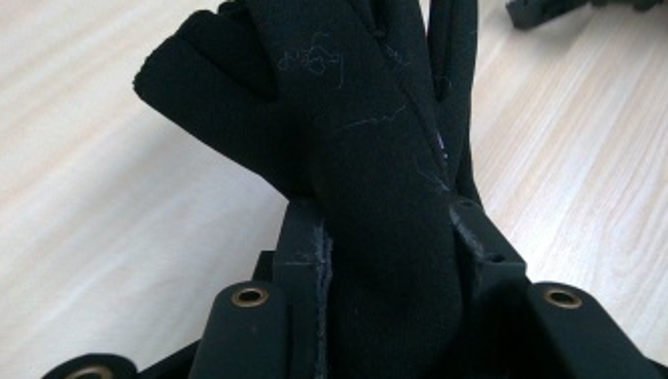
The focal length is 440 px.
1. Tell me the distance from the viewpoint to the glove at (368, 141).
Close to 9.0 cm.
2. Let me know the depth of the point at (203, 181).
21.1 cm.
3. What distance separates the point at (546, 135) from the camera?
24.8 cm, roughly.
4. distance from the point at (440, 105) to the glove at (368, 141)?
About 3.4 cm apart.
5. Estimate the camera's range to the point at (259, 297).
Estimated at 7.2 cm.
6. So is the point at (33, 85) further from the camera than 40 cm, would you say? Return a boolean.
false
